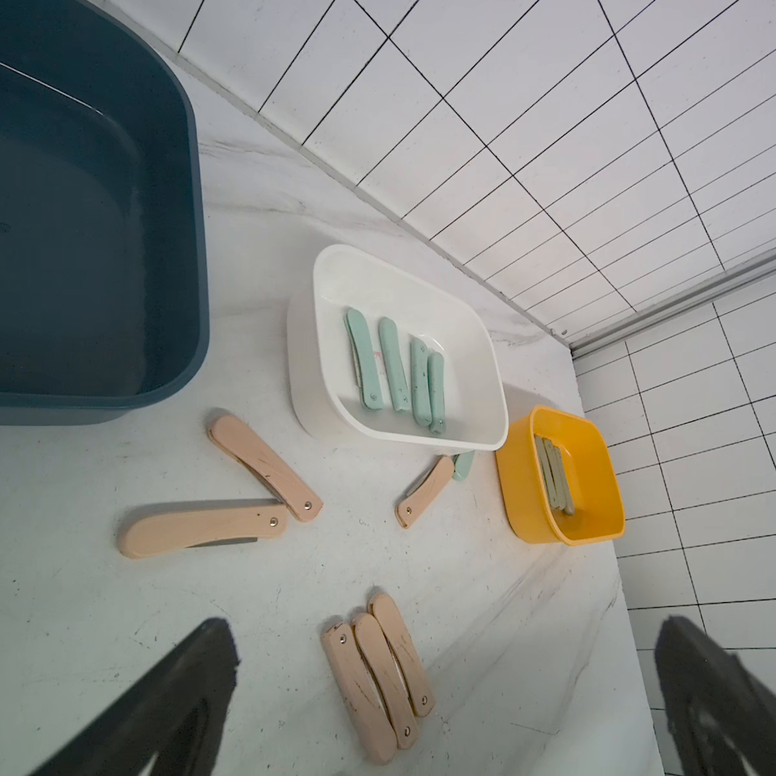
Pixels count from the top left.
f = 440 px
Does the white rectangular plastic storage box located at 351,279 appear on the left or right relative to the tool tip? left
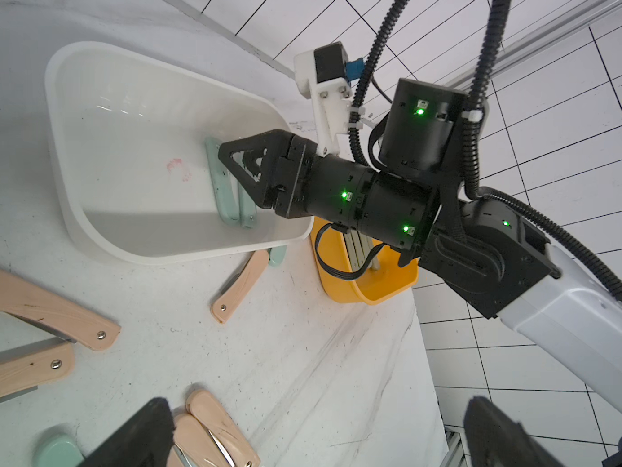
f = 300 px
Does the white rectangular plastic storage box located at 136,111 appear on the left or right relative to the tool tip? left
